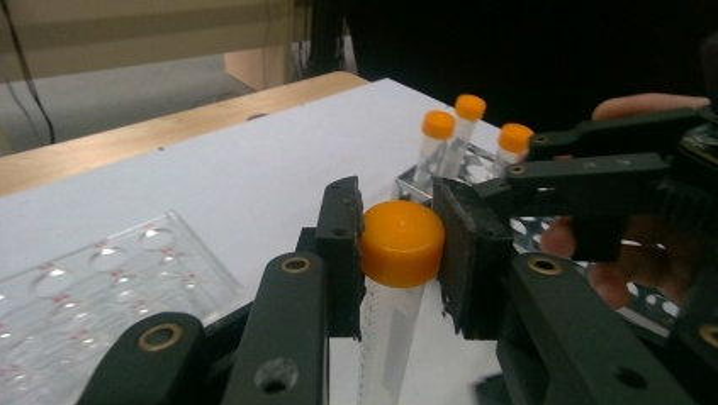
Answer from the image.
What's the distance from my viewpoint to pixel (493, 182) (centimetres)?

14.0cm.

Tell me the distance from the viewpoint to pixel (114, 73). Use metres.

2.075m.

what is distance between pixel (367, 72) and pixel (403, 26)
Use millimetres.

282mm.

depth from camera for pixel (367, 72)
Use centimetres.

154.0cm.

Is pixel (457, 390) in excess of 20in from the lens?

No.

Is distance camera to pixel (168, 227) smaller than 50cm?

Yes.

